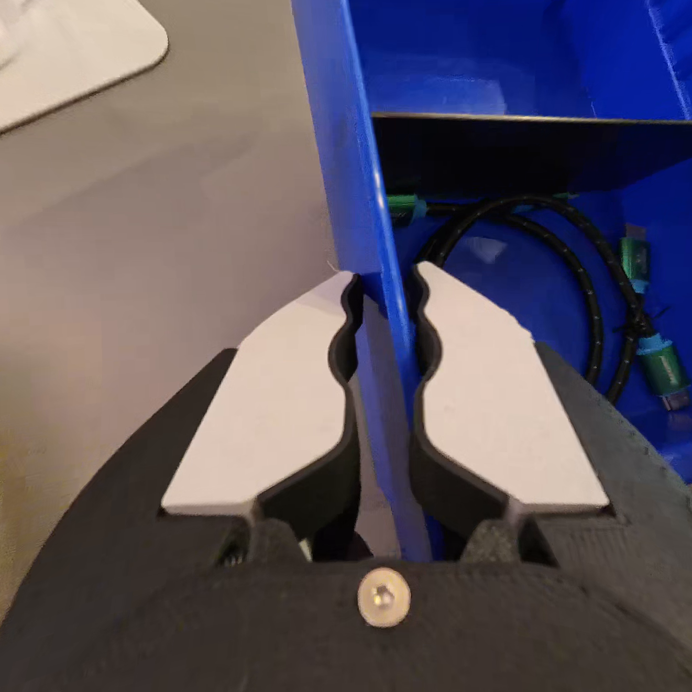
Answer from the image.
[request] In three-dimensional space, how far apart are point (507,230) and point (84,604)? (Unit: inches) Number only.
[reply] 8.4
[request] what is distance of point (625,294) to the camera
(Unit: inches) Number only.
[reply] 8.0
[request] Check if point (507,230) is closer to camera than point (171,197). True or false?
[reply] true
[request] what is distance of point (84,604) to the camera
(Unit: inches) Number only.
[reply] 2.3
